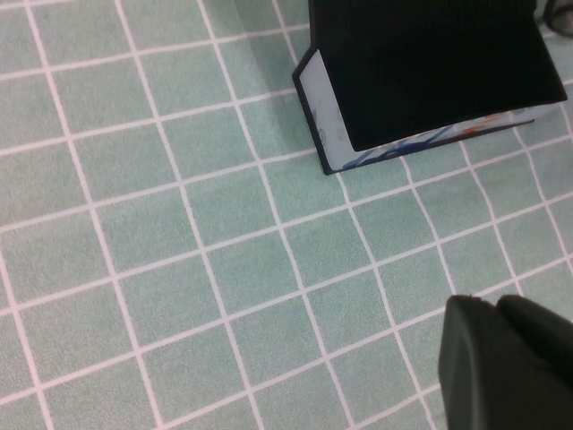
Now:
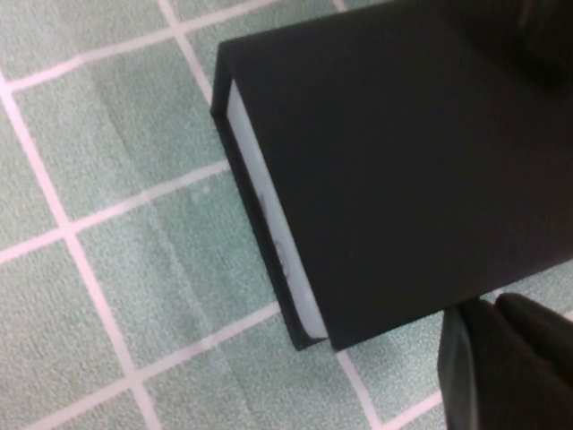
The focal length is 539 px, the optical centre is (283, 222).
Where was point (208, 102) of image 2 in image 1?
[295, 63]
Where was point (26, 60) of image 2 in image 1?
[218, 29]
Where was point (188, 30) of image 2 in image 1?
[289, 29]
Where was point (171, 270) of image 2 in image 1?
[273, 132]
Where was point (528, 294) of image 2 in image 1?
[425, 175]
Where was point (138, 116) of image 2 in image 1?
[264, 64]
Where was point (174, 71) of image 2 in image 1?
[281, 46]
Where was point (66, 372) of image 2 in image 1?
[229, 163]
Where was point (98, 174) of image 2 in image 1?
[246, 86]
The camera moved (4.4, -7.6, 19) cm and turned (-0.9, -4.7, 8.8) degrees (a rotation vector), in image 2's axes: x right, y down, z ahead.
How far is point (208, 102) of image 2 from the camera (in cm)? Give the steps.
Same point in image 1: (295, 63)
Lens distortion: small
With the camera's turn undone = (295, 63) rotated by (0.9, 4.7, -8.8) degrees = (314, 50)
Parallax in x = 314 - 208 = 106 px
Pixels from centre = 314 - 283 = 31 px
Depth = (focal length * move right - pixels from centre * move ahead) / parallax = (539 * 4.4 - 31 * 19) / 106 = (2371.6 - 589) / 106 = 1782.6 / 106 = 16.8 cm
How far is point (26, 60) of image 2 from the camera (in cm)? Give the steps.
Same point in image 1: (218, 29)
Lens distortion: small
With the camera's turn undone = (218, 29) rotated by (0.9, 4.7, -8.8) degrees = (233, 30)
Parallax in x = 233 - 26 = 207 px
Pixels from centre = 233 - 283 = -50 px
Depth = (focal length * move right - pixels from centre * move ahead) / parallax = (539 * 4.4 - (-50) * 19) / 207 = (2371.6 - (-950)) / 207 = 3321.6 / 207 = 16.0 cm
